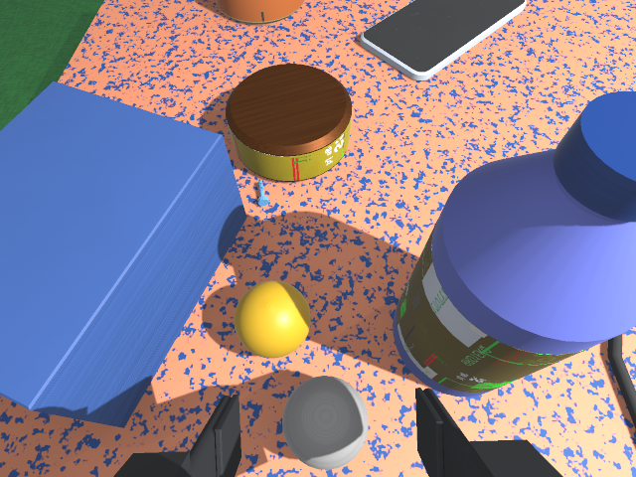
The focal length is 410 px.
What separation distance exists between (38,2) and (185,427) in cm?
233.9

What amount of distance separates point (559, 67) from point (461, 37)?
0.084 meters

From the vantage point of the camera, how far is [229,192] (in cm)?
22.8

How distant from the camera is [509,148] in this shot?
29.5 centimetres

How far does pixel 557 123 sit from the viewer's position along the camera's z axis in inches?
12.06

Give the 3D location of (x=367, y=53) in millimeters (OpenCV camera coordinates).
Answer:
(42, -159, 347)

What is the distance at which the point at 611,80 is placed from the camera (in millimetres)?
329

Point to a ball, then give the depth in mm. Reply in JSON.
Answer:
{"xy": [325, 422], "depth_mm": 170}

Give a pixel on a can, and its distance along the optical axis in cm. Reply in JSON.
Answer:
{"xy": [289, 121], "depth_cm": 26.1}

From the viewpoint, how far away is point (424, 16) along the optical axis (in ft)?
1.176

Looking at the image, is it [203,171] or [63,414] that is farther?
[203,171]

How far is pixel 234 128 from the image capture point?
0.858 feet

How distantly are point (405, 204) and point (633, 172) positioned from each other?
184 millimetres

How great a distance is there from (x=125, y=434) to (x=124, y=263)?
0.324 feet

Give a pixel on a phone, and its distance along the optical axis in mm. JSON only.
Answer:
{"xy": [435, 32], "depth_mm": 348}

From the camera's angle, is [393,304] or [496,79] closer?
[393,304]

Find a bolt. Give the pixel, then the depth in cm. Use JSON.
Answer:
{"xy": [262, 198], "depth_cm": 26.6}

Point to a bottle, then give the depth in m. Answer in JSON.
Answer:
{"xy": [528, 259], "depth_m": 0.113}

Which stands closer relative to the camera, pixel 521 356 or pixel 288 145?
pixel 521 356

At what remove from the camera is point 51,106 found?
0.209m

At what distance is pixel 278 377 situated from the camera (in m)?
0.218

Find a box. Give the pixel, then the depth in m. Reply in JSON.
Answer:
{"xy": [103, 247], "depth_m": 0.168}

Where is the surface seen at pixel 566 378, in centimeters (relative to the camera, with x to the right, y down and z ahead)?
(13.3, 7.4, 21.7)
